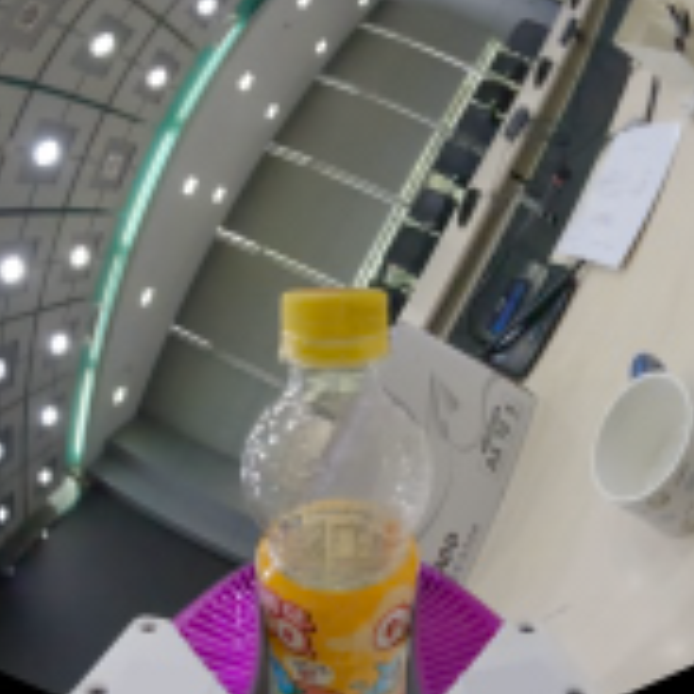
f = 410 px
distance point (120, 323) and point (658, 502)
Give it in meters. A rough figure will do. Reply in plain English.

The distance from point (120, 323) to point (658, 502) is 4.3 metres.

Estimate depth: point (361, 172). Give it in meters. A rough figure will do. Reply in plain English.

Point (361, 172) has a depth from the camera of 5.1 metres.

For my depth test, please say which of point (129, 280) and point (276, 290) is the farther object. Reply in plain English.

Of point (129, 280) and point (276, 290), the one sitting further away is point (276, 290).

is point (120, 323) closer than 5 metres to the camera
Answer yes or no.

yes

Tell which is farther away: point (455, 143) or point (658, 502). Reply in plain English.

Between point (455, 143) and point (658, 502), the greater distance from the camera belongs to point (455, 143).

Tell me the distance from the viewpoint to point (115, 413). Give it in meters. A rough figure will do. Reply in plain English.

The distance from the camera to point (115, 413) is 4.4 metres.

